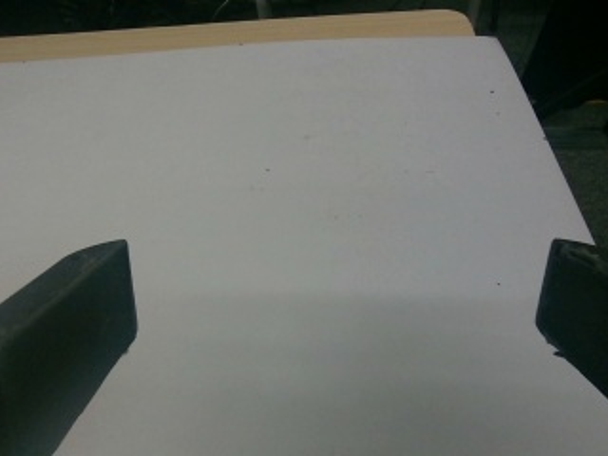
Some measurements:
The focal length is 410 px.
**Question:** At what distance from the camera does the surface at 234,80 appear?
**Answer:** 30.1 cm

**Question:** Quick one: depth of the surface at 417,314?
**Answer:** 17.6 cm

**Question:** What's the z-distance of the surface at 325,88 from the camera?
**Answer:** 28.4 cm

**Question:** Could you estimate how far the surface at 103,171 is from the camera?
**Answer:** 25.2 cm

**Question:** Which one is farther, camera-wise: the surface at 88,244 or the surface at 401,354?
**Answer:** the surface at 88,244

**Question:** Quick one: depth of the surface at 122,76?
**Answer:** 32.1 cm

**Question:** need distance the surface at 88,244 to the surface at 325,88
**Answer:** 18.0 cm

